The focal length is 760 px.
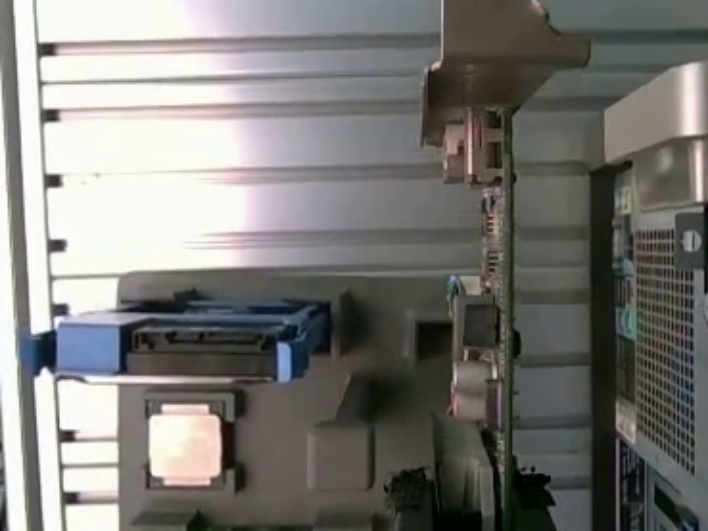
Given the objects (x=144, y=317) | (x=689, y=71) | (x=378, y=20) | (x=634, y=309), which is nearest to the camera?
(x=689, y=71)

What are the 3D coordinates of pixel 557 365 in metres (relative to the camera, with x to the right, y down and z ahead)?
(0.128, 0.063, 0.463)

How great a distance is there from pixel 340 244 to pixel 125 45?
0.181 meters

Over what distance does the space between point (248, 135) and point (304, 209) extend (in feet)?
0.188

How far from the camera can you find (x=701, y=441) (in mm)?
310

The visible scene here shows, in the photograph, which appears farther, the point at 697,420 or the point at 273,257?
the point at 273,257

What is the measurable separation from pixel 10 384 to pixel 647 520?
1.326ft

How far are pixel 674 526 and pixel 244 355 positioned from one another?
0.257 m

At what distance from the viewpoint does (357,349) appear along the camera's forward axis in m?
0.469

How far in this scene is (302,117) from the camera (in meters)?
0.472

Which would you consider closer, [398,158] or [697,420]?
[697,420]

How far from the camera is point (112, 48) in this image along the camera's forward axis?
485 millimetres

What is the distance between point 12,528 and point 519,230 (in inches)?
14.64

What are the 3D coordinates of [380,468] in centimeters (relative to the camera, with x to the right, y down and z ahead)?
(1.7, 12.7, 46.9)

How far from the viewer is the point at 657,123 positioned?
316mm

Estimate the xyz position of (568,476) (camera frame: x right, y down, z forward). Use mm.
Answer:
(136, 134, 465)

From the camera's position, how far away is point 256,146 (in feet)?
1.561

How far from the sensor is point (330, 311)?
1.418ft

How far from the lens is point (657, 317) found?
367 millimetres

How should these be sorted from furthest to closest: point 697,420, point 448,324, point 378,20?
point 378,20
point 448,324
point 697,420

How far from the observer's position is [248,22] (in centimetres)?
47.3

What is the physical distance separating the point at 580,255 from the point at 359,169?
147 millimetres

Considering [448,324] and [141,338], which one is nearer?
[141,338]
